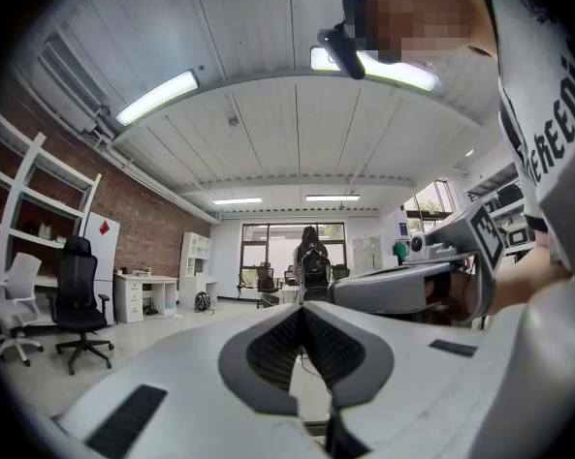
Input: Compute the depth of pixel [303, 199] in camera coordinates. A rough figure will do.
Output: About 12 feet
Input: Is pixel [217, 307] less than 6 feet out from the lens?
Output: No
Input: How far from the camera would you say pixel [325, 153] is? A rough figure will do.
Output: About 7 feet
Input: What's the spatial distance between pixel [267, 184] and pixel [217, 307]? A rough figure will do.
Output: About 9 feet
